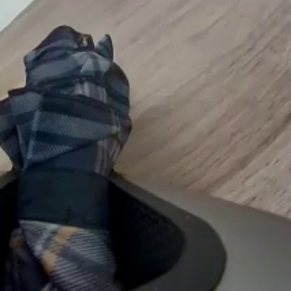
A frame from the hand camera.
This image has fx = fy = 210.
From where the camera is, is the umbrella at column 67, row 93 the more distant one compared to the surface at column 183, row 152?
No
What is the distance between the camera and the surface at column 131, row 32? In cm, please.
20.8 cm
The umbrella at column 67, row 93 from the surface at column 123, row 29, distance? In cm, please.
16.7 cm
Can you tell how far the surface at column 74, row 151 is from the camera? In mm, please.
94 mm
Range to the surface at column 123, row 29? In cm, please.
21.5 cm
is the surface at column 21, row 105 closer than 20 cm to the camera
Yes
